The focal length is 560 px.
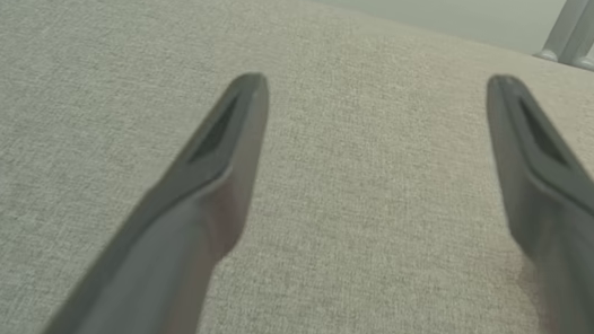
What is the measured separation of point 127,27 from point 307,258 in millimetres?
205

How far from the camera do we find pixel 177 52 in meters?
0.346

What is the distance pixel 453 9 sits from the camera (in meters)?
0.731

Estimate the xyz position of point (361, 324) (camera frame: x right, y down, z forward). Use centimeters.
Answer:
(2.7, 6.2, 23.4)

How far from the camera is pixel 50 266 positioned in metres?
0.232

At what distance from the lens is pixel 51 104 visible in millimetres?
295

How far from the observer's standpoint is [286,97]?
32.9cm

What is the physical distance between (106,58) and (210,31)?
7.4cm

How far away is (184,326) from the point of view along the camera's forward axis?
0.250 feet

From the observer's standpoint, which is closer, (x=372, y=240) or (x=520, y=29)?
(x=372, y=240)

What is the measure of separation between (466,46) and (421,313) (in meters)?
0.266

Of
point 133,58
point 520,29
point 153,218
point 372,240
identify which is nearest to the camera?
point 153,218

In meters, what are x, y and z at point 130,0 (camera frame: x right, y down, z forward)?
(-0.118, -0.118, 0.389)

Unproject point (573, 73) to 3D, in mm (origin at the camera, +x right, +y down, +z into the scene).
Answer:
(236, -77, 444)

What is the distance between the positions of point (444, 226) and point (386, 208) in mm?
30

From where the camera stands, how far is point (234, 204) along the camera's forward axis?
0.286ft

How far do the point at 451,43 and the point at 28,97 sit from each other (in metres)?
0.306

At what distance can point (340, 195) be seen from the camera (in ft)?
0.917

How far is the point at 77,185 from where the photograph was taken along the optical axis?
26.1 cm

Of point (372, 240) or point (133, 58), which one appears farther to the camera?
point (133, 58)

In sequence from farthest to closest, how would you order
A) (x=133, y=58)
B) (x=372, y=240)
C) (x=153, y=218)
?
(x=133, y=58) > (x=372, y=240) > (x=153, y=218)

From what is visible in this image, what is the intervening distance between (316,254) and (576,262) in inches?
7.32
